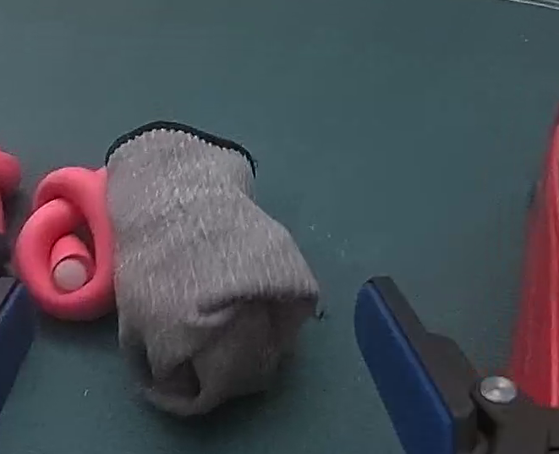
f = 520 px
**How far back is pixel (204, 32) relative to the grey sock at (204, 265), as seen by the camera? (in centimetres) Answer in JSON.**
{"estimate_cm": 19.3}

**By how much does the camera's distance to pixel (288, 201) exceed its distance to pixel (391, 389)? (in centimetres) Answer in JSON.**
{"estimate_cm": 12.6}

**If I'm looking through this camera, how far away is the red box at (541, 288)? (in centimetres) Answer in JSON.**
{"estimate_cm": 14.7}

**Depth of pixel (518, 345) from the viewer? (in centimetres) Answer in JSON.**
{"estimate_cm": 16.7}

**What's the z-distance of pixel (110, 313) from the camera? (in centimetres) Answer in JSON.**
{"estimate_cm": 18.3}

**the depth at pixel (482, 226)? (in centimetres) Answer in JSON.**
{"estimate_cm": 21.1}

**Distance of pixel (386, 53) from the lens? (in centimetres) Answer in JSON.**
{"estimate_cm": 30.6}

